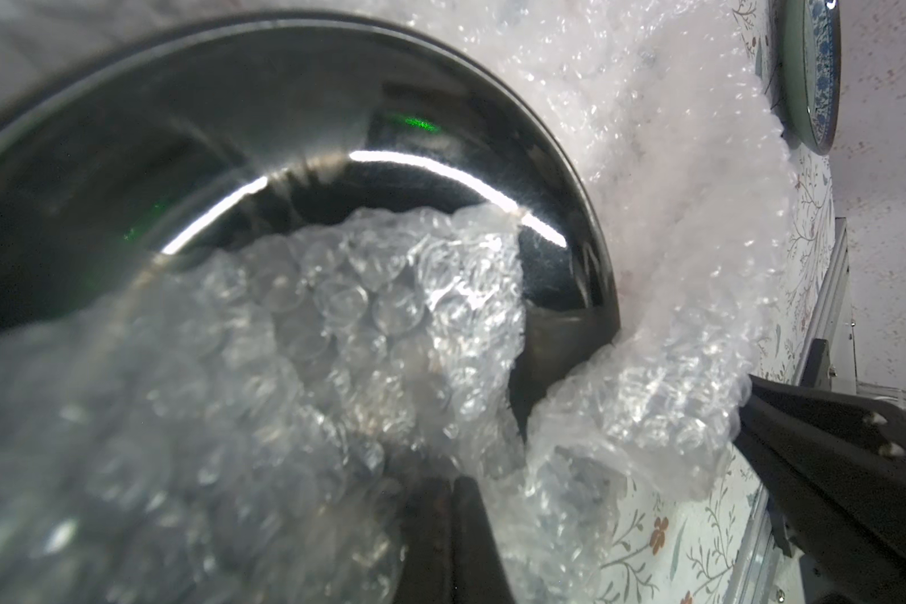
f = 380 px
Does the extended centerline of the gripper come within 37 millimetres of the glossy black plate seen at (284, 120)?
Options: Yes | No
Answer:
No
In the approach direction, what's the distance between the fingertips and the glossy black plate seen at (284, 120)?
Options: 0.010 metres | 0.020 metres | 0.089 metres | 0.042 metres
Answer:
0.020 metres
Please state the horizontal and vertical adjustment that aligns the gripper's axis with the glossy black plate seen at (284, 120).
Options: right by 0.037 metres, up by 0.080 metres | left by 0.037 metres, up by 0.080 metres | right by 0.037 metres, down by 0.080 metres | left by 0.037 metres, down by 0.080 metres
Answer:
left by 0.037 metres, up by 0.080 metres
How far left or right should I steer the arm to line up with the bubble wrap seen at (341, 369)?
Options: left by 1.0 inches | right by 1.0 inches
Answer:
left by 1.0 inches
